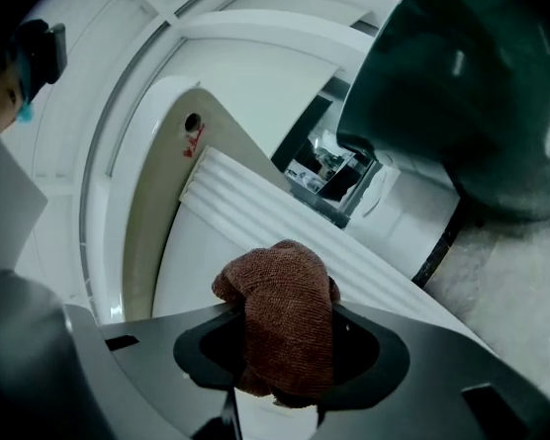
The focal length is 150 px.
How far would I have to move to get from the spot at pixel (301,355) to the spot at pixel (322,236) in a straight line (inches)? Roughly is fine. -> around 3 inches
Which of the spot at pixel (278,141) or the spot at pixel (227,246) is the shorter distance from the camera? -> the spot at pixel (227,246)
How far into the scene is the spot at pixel (322,236), counting from the camera (inches)? Roughly is fine. -> around 4 inches
